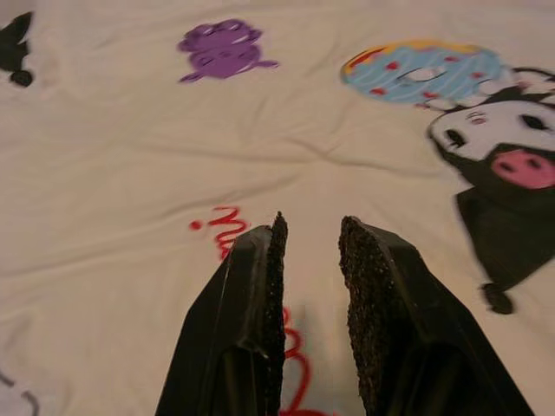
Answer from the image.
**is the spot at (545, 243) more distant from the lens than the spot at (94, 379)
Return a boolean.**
true

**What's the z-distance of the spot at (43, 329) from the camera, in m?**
0.178 metres

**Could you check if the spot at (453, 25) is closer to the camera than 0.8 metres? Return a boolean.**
true

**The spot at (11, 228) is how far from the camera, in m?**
0.218 metres

